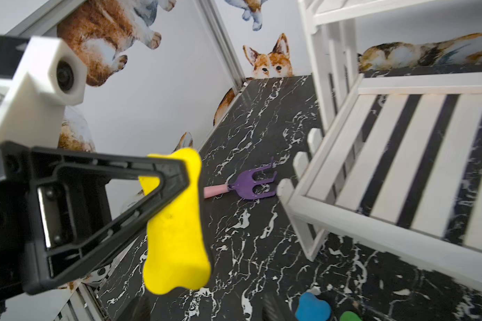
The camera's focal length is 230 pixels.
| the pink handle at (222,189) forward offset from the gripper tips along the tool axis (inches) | 15.0 |
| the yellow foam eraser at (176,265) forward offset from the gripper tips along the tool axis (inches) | 1.4 |
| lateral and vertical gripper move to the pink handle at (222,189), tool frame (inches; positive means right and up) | [1.2, -6.6] |
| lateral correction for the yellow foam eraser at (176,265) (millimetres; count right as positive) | -18 |
